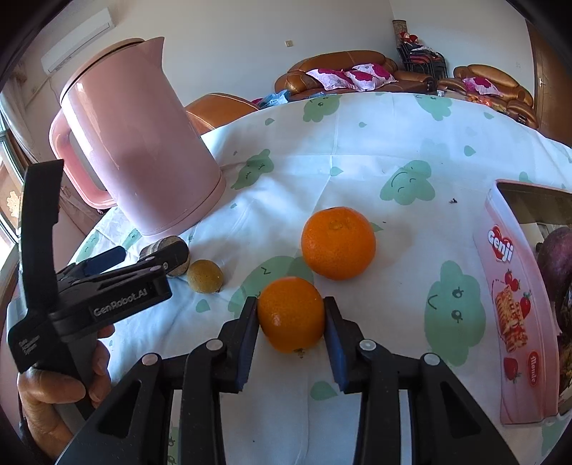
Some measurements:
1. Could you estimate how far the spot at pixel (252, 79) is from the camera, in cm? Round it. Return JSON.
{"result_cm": 188}
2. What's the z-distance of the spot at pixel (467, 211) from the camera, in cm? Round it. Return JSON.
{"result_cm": 14}
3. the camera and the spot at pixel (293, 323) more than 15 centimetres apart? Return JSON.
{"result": false}
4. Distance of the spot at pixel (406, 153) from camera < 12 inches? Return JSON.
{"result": true}
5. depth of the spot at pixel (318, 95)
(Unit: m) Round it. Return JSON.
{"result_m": 1.18}
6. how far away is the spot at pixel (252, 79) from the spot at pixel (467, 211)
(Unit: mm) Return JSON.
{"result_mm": 2569}
